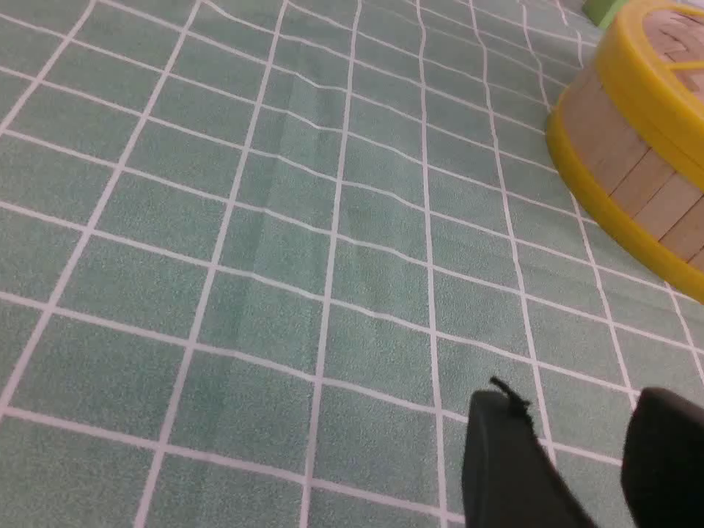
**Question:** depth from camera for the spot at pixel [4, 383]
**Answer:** 19.3 cm.

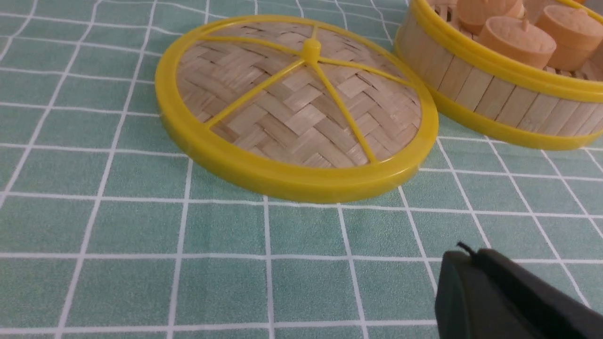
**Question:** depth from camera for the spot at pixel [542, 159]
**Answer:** 35.5 cm.

